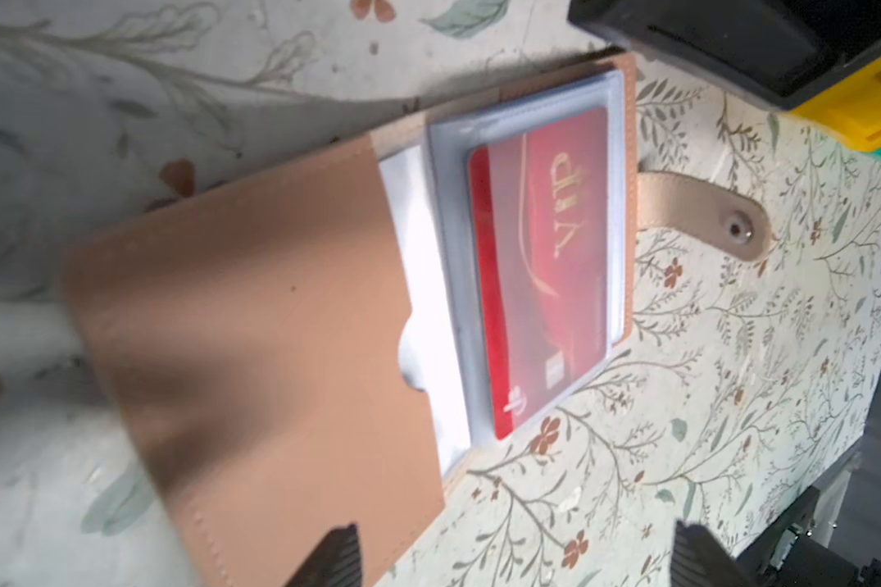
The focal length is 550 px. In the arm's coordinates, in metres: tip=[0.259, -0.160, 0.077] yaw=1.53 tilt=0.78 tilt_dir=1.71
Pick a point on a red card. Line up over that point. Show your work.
Red card: pixel (538, 178)
Going straight down, the gripper lands at: (360, 416)
Error right in the picture ≈ 0.057 m
Error up in the picture ≈ 0.044 m
Picture right, in the arm's axes = (cos(yaw), sin(yaw)) = (cos(1.53), sin(1.53)) = (0.041, 0.999)
Picture up, in the arm's axes = (-sin(yaw), cos(yaw)) = (-0.999, 0.041)
Move = error right × picture right + error up × picture up = 0.057 × (0.041, 0.999) + 0.044 × (-0.999, 0.041) = (-0.042, 0.059) m
Target = tip + move = (0.259, -0.160) + (-0.042, 0.059) = (0.217, -0.101) m
Distance to move = √((-0.042)² + 0.059²) = 0.072 m
Lined up already (within 0.02 m)? 0.072 ≥ 0.02, so no
